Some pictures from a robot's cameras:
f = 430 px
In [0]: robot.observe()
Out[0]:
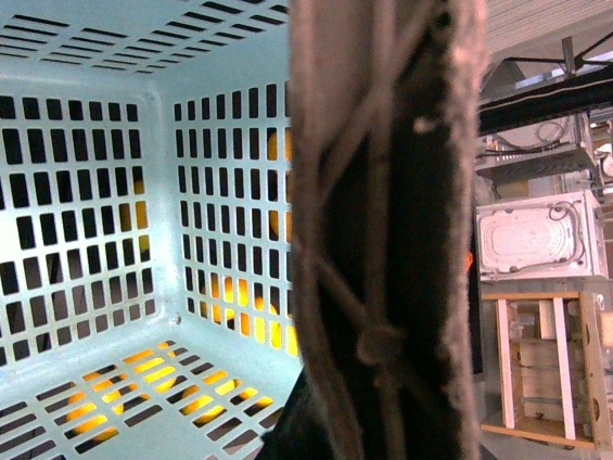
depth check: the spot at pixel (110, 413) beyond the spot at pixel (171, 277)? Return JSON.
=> {"estimate": false}
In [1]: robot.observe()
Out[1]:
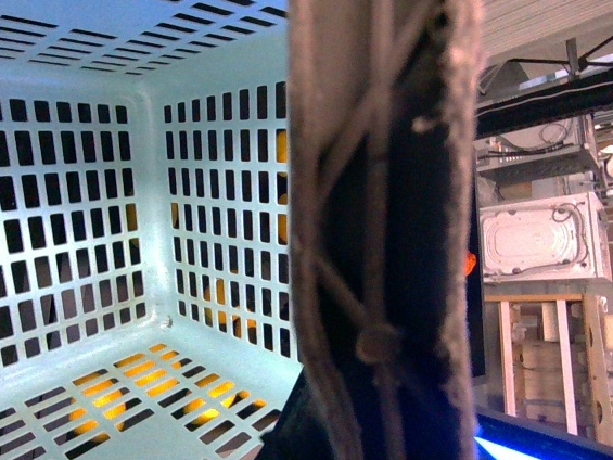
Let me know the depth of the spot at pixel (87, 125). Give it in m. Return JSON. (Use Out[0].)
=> {"estimate_m": 0.291}
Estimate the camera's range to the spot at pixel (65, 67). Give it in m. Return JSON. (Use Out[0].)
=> {"estimate_m": 0.269}
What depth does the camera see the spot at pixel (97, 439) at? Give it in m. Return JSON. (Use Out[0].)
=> {"estimate_m": 0.249}
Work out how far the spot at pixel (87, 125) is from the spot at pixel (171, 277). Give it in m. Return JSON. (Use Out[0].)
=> {"estimate_m": 0.131}
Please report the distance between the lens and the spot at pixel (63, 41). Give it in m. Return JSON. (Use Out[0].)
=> {"estimate_m": 0.224}
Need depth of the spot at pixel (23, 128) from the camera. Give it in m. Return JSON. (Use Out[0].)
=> {"estimate_m": 0.263}
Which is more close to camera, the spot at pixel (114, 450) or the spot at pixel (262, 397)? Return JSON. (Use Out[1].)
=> {"estimate": "spot at pixel (114, 450)"}
